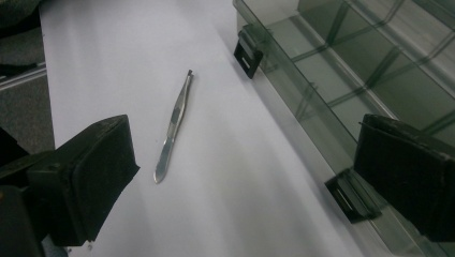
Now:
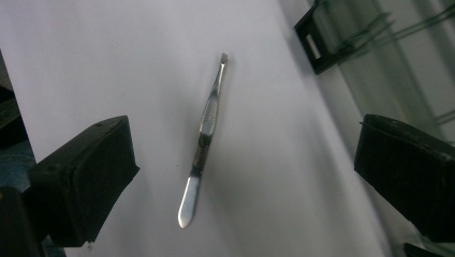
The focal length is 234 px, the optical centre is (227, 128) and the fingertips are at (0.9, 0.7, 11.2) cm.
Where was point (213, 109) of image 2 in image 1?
[182, 102]
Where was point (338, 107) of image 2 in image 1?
[269, 99]
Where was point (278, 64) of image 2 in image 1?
[226, 76]
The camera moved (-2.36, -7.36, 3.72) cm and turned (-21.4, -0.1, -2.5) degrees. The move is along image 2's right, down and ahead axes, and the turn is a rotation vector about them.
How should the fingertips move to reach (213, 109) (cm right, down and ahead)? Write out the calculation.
Match in image 1: (182, 102)
Lens distortion: small
Corrected for the turn = (182, 102) rotated by (21.4, 0.1, 2.5) degrees = (180, 3)
Parallax in y = 3 - 109 = -106 px
Pixels from centre = 3 - 128 = -125 px
Depth = (focal length * move down - pixels from centre * move ahead) / parallax = (234 * (-7.36) - (-125) * 3.72) / (-106) = (-1722.24 - (-465)) / (-106) = -1257.24 / (-106) = 11.9 cm
Right of the camera = (x - centre x) * depth / focal length = (213 - 227) * 11.9 / 234 = -0.7 cm
Down from the camera = (y - centre y) * depth / focal length = (109 - 128) * 11.9 / 234 = -1.0 cm
Offset = (right, down, depth) - fingertips = (-0.7, -1.0, 11.9) - (0.9, 0.7, 11.2) = (-1.6, -1.7, 0.7) cm
Between the fingers? maybe
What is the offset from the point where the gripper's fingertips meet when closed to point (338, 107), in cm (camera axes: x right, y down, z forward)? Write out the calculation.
Match in image 1: (269, 99)
Lens distortion: small
Corrected for the turn = (269, 99) rotated by (21.4, 0.1, 2.5) degrees = (278, 3)
Parallax in y = 3 - 107 = -104 px
Pixels from centre = 3 - 128 = -125 px
Depth = (focal length * move down - pixels from centre * move ahead) / parallax = (234 * (-7.36) - (-125) * 3.72) / (-104) = (-1722.24 - (-465)) / (-104) = -1257.24 / (-104) = 12.1 cm
Right of the camera = (x - centre x) * depth / focal length = (338 - 227) * 12.1 / 234 = 5.7 cm
Down from the camera = (y - centre y) * depth / focal length = (107 - 128) * 12.1 / 234 = -1.1 cm
Offset = (right, down, depth) - fingertips = (5.7, -1.1, 12.1) - (0.9, 0.7, 11.2) = (4.8, -1.8, 0.9) cm
Between the fingers? maybe
